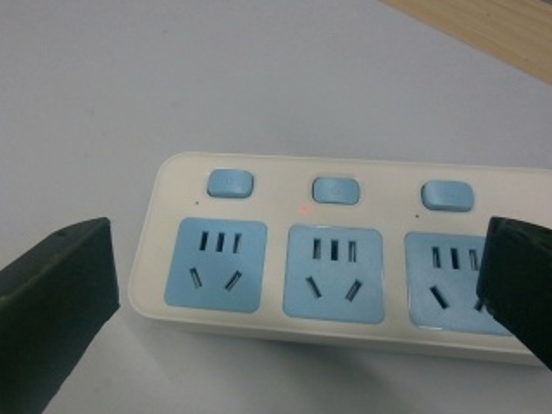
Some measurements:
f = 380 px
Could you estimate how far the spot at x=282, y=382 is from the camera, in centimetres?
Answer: 14.4cm.
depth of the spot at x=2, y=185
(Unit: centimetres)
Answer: 19.0cm.
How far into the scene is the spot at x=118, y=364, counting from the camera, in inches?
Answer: 5.8in.
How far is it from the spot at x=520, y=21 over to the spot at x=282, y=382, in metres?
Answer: 0.279m.
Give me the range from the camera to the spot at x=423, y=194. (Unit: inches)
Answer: 5.7in.
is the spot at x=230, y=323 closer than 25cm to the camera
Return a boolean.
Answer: True
